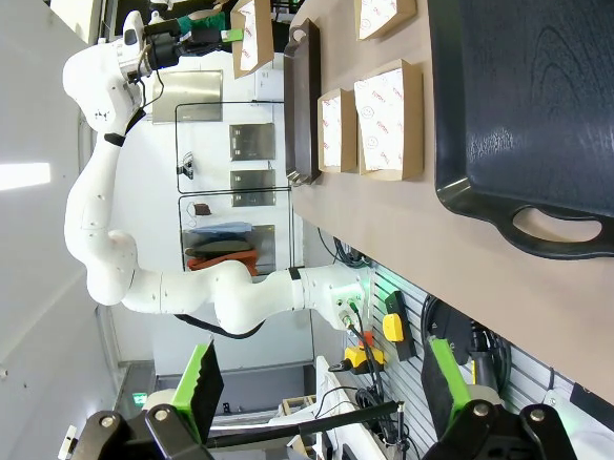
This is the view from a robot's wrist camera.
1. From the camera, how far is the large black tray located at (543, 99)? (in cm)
about 23.8 cm
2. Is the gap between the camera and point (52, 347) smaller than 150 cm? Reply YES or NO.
NO
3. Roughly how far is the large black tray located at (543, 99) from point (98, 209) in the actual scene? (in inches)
about 30.5 in
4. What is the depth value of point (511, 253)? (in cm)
about 29.3 cm
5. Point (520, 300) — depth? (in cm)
about 28.2 cm
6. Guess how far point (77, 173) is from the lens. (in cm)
about 352.6 cm
